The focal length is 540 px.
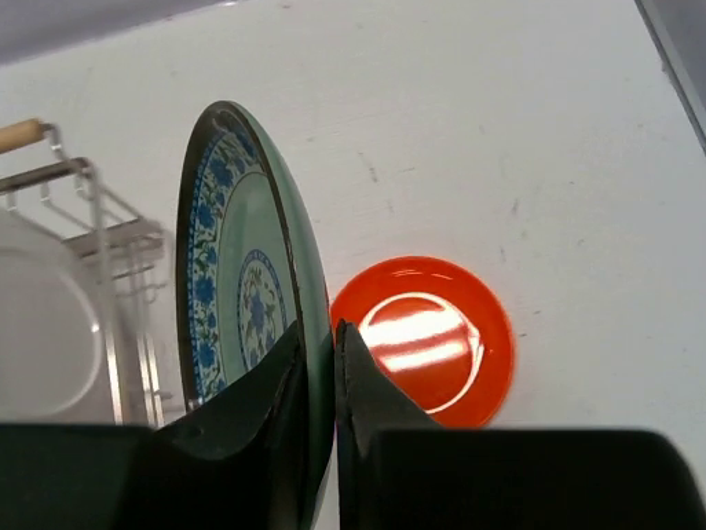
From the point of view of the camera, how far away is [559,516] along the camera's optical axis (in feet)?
0.100

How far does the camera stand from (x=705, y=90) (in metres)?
0.473

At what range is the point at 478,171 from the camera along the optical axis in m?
0.474

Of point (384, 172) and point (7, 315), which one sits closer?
point (7, 315)

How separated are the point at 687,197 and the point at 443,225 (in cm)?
20.1

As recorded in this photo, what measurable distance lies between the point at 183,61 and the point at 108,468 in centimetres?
58.2

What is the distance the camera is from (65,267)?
14.70 inches

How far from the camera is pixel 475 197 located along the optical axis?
467 mm

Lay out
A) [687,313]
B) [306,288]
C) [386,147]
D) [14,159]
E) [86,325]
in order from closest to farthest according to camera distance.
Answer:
[306,288] < [86,325] < [687,313] < [386,147] < [14,159]

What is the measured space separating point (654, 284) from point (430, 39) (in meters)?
0.300

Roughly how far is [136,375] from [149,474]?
0.442 meters

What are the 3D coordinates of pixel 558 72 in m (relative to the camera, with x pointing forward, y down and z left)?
(0.494, -0.176, -0.187)

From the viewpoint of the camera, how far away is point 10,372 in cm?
30.4

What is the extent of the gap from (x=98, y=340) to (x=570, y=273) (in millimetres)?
364

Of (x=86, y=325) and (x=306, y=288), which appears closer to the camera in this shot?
(x=306, y=288)

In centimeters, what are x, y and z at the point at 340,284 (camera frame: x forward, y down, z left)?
(45.9, 1.6, 1.1)

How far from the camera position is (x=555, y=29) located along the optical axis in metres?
0.507

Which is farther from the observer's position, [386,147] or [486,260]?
[386,147]

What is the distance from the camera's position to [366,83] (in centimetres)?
51.4

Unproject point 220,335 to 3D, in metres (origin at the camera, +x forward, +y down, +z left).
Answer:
(0.228, 0.030, 0.056)

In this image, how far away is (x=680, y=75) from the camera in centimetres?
48.1

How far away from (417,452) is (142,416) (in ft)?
1.461

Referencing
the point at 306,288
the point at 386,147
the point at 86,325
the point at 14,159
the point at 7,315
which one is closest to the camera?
the point at 306,288
